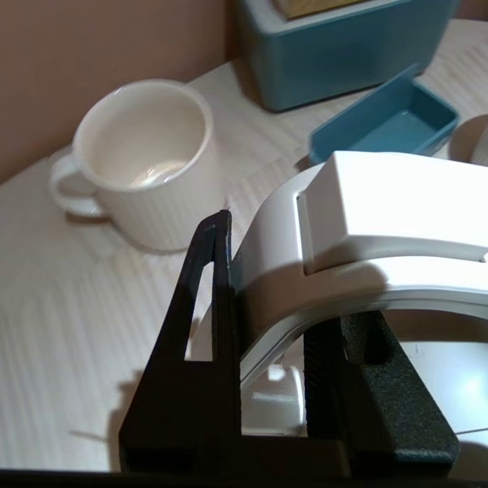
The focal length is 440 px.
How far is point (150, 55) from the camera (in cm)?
39.9
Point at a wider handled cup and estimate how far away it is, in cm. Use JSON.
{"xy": [139, 163], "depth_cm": 35.6}
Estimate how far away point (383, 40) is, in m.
0.363
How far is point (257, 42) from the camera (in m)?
0.357
